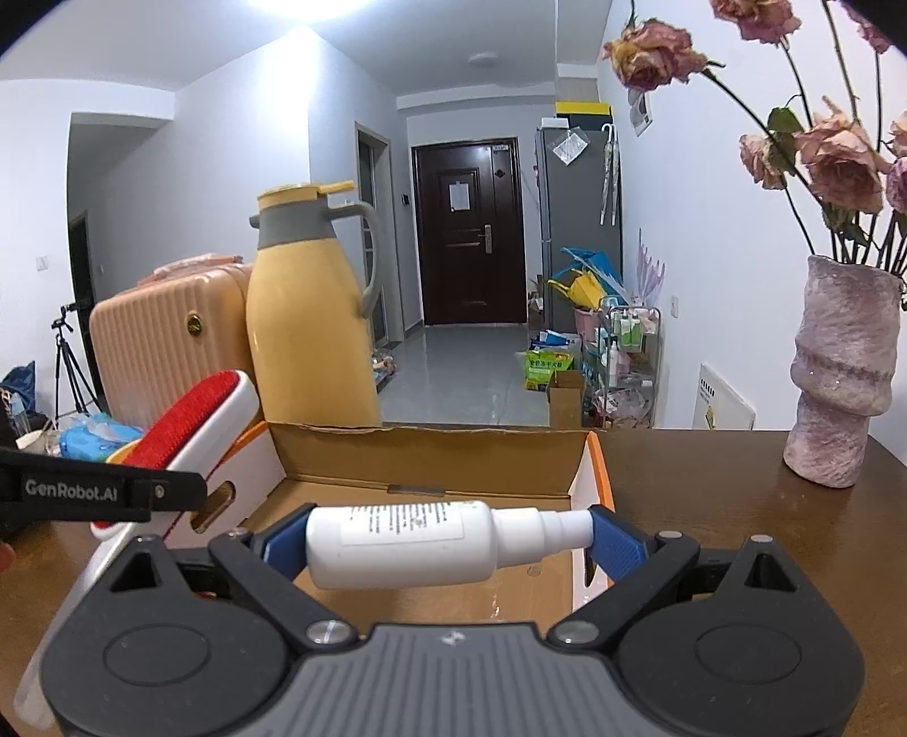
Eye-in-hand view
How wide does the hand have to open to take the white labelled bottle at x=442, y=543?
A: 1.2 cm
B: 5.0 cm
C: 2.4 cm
C: 2.4 cm
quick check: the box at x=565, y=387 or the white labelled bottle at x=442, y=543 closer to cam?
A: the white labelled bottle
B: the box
A: the white labelled bottle
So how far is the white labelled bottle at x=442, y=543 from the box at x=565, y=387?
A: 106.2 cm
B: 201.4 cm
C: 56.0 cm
B: 201.4 cm
